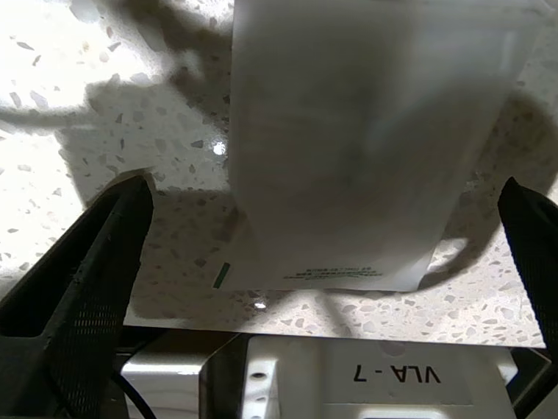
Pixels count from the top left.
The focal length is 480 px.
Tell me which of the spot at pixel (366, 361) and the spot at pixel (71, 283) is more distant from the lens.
the spot at pixel (366, 361)
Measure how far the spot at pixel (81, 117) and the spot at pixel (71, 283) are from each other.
4.7 cm
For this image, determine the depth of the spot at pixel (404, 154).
12.4 cm
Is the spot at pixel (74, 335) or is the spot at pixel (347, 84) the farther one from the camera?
the spot at pixel (347, 84)
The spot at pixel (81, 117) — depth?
12.2 cm
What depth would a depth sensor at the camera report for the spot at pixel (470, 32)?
10.5 cm
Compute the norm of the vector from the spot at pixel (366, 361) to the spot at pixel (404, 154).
23.2 cm
